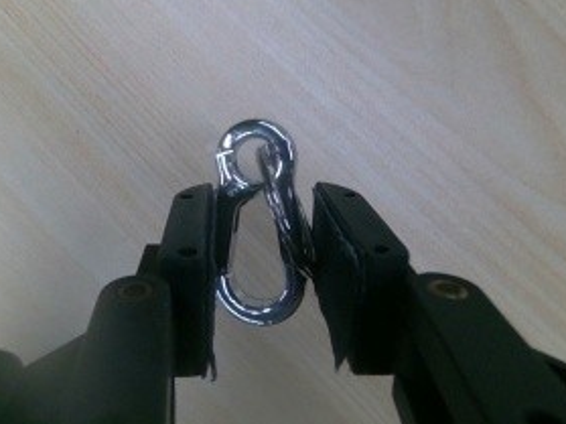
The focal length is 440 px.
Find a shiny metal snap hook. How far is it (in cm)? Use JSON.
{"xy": [256, 311], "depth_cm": 9.4}
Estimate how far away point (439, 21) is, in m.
0.14
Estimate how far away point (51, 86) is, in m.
0.14
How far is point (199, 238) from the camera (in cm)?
8.1
